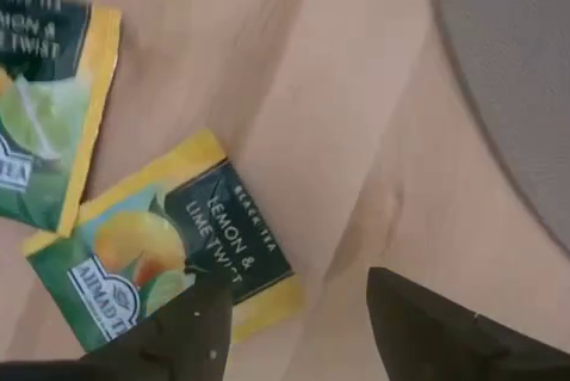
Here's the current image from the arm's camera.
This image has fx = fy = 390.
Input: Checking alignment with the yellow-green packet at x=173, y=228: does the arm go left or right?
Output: Left for the yellow-green packet at x=173, y=228.
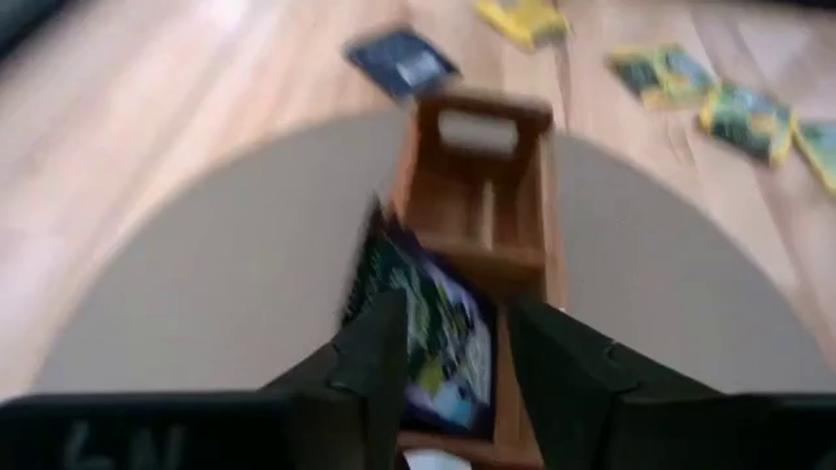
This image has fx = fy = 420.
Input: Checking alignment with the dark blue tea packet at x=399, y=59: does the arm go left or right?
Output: Left for the dark blue tea packet at x=399, y=59.
